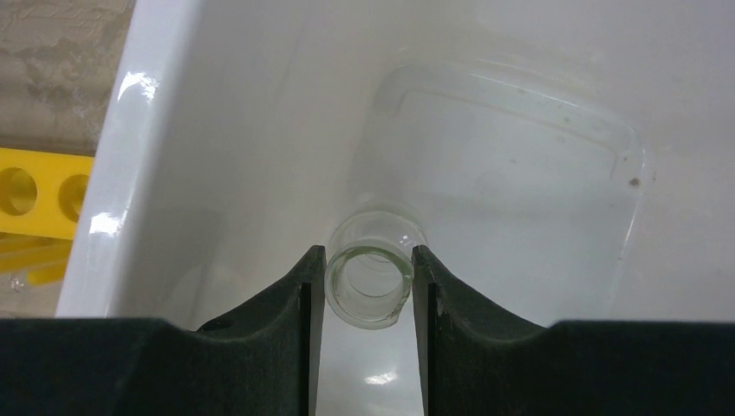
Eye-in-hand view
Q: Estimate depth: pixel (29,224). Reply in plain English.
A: From the viewpoint of this photo, pixel (29,224) is 16.6cm away.
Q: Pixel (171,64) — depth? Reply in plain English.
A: The image puts pixel (171,64) at a depth of 7.1cm.
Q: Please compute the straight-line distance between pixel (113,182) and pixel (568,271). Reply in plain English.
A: In the real scene, pixel (113,182) and pixel (568,271) are separated by 24.7cm, point to point.
